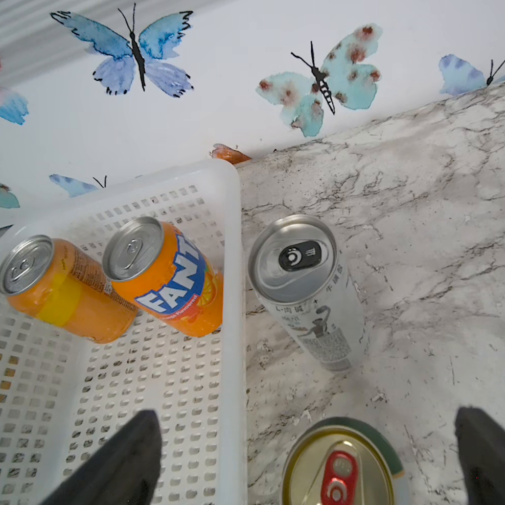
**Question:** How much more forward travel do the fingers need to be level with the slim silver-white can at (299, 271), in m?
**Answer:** about 0.100 m

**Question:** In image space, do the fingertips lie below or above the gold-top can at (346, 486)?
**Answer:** above

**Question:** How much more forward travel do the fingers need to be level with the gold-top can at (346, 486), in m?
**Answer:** about 0.032 m

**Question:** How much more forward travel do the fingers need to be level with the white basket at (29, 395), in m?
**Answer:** about 0.157 m

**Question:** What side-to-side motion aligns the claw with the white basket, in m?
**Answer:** left 0.251 m

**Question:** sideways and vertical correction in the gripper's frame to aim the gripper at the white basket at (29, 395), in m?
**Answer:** left 0.251 m / down 0.175 m

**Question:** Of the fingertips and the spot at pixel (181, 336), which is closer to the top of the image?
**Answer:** the spot at pixel (181, 336)

